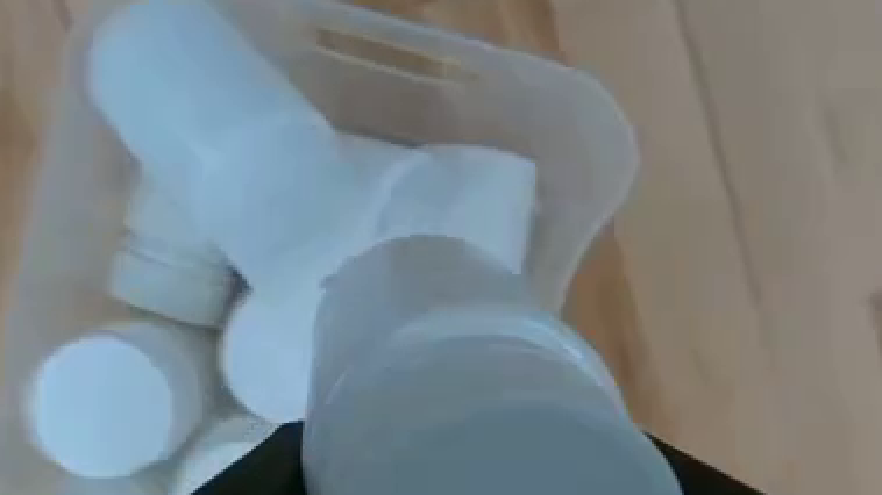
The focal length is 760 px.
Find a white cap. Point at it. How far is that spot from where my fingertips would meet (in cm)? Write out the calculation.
Where the fingertips would meet: at (466, 460), depth ~ 11.0 cm
White cap: at (124, 382), depth ~ 18.6 cm
Ahead = object depth - fingertip depth = 18.6 - 11.0 = 7.6 cm
Right of the fingertips ~ -7.7 cm
Down from the fingertips ~ -0.6 cm
Total distance = sqrt(ahead**2 + right**2 + down**2) = sqrt(7.6**2 + (-7.7)**2 + (-0.6)**2) = 10.8 cm
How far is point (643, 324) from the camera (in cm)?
27.2
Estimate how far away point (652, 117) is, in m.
0.27
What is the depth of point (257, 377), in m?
0.18
